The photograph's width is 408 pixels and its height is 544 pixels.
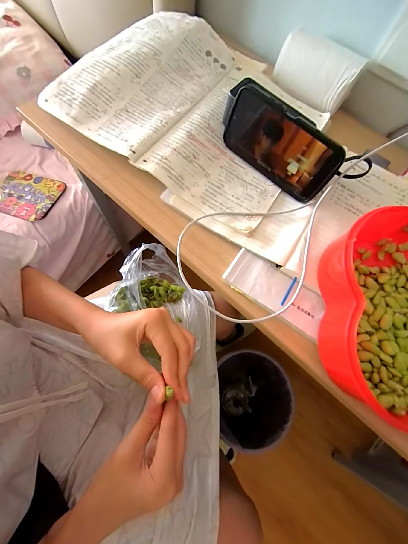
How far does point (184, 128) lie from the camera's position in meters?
0.346

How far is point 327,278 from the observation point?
277 mm

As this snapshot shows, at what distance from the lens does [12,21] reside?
646 mm

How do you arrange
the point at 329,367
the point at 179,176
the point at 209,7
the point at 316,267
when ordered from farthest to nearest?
the point at 209,7 > the point at 179,176 > the point at 316,267 > the point at 329,367

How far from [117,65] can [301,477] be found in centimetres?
132.1

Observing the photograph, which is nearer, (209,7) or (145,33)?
(145,33)

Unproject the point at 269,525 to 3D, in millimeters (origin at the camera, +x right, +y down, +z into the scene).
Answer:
(233, 902, 797)

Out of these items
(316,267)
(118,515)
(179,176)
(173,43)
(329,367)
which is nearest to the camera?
(118,515)

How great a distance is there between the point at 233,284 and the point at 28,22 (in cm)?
101.9

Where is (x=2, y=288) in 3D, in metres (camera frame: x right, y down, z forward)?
(-0.244, 0.019, 0.271)

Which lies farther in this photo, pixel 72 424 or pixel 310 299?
pixel 72 424

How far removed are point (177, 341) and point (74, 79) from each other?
0.431 meters

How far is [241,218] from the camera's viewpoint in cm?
31.8

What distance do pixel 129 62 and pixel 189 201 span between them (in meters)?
0.260

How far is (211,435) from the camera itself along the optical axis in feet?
1.539

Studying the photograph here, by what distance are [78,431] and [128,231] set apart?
59.2 cm

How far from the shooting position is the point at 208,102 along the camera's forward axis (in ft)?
1.213

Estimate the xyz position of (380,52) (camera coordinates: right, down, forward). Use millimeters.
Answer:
(290, -360, 368)

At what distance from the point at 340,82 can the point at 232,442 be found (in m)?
0.829

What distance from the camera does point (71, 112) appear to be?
337mm

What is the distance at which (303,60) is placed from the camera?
36.7 cm

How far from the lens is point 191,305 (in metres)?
0.481
